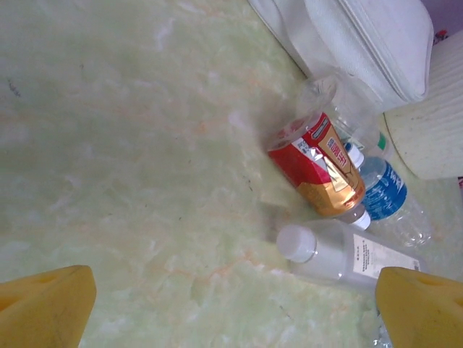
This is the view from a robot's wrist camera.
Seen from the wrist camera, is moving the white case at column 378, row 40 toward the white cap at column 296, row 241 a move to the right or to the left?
Left.

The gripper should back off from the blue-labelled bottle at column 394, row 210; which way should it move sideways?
Left.

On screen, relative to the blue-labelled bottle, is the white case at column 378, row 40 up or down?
Up.

